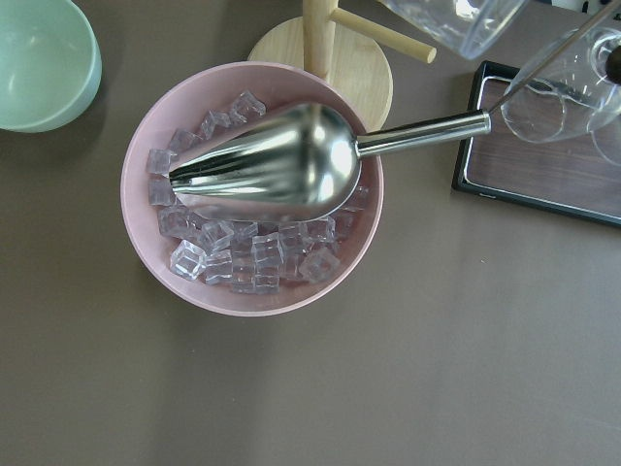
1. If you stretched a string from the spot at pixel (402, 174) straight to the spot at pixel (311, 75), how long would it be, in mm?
140 mm
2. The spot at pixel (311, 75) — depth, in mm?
351 mm
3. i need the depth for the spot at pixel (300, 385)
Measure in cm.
41.0 cm
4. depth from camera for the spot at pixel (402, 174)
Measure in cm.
43.8 cm
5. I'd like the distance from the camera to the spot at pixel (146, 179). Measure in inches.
14.2 in
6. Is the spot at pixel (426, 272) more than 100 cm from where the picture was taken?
no
